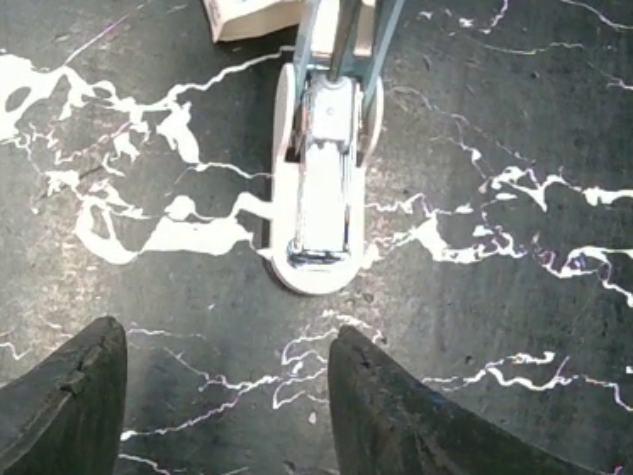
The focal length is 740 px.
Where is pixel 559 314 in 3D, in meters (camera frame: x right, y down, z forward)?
(0.075, 0.024, 0.238)

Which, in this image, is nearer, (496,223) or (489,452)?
(489,452)

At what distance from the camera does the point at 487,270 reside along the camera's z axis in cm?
23.6

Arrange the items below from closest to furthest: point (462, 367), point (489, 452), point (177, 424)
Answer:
point (489, 452), point (177, 424), point (462, 367)

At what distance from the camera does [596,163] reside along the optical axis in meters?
0.249

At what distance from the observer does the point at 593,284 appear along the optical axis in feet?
0.795

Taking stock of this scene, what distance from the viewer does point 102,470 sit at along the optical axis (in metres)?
0.121

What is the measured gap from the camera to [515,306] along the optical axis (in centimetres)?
23.6

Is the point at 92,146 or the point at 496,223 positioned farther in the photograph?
the point at 496,223

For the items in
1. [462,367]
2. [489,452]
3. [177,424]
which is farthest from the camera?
[462,367]

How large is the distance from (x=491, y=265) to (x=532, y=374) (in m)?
0.036

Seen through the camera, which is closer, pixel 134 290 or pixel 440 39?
pixel 134 290

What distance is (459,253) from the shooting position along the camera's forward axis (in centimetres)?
23.5

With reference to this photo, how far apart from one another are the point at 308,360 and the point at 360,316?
0.021 meters

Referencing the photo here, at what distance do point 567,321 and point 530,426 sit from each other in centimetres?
3.5

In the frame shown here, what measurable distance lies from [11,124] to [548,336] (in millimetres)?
177

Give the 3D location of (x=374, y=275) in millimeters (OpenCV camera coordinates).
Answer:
(17, 12, 228)

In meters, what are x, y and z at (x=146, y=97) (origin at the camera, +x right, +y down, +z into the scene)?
(-0.052, -0.043, 0.222)

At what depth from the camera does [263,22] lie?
223mm

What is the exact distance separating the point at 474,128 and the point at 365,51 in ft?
0.183

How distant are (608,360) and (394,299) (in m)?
0.071

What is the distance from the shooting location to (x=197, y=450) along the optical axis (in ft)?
0.687

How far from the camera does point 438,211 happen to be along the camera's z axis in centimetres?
23.5
